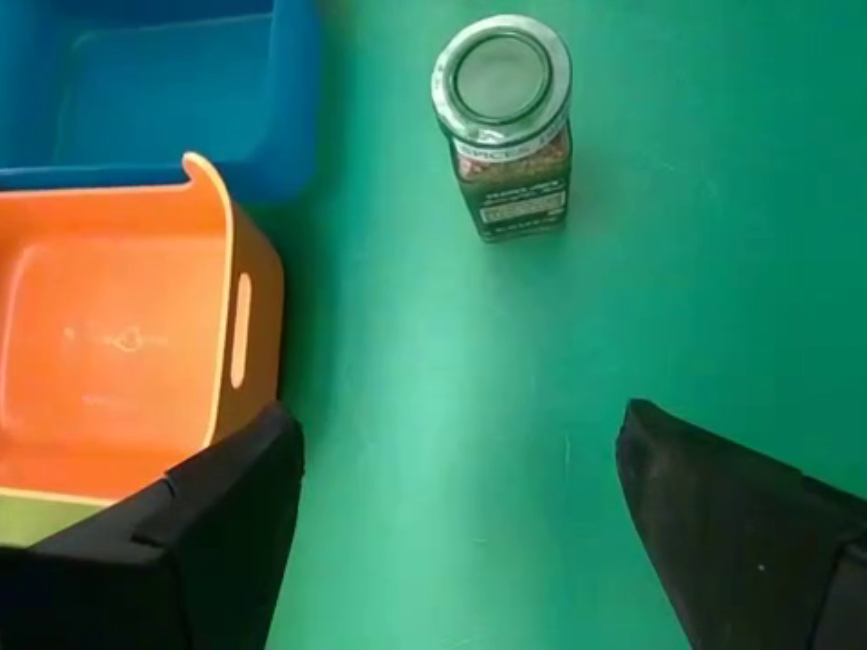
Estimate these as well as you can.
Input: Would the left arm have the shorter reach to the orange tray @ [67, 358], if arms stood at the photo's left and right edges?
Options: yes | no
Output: yes
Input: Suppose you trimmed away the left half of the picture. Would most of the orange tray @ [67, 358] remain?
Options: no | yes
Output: no
